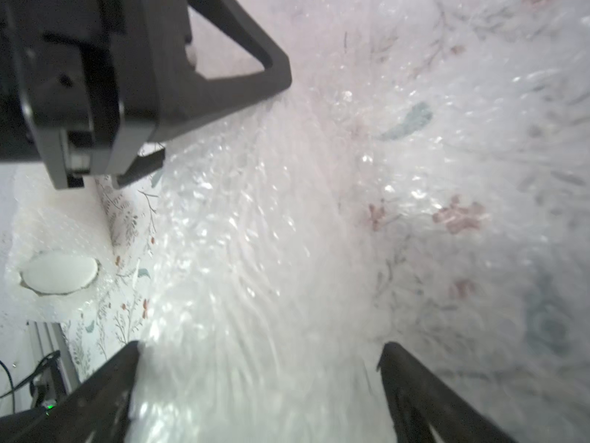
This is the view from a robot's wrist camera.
Prompt: How far am I from the wrapped white vase seen at <59, 272>, measured at the fingertips? Give it in inches.
Response: 11.5

